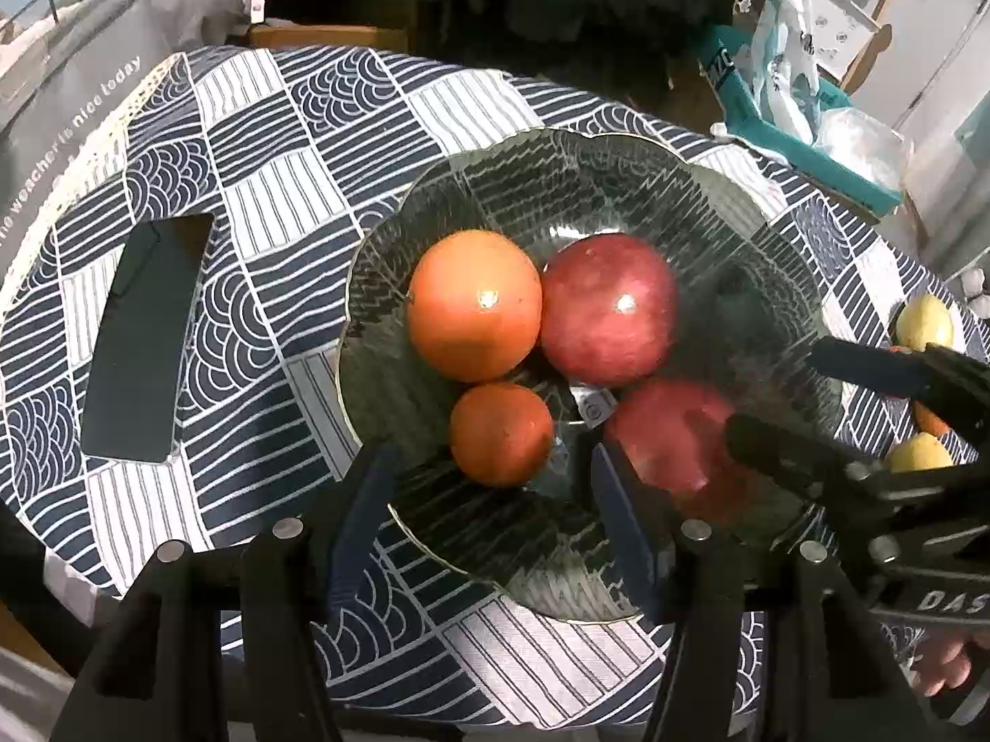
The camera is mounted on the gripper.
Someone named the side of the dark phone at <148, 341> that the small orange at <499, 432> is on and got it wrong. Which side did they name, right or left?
Left
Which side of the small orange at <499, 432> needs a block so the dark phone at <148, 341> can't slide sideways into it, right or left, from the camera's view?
Left
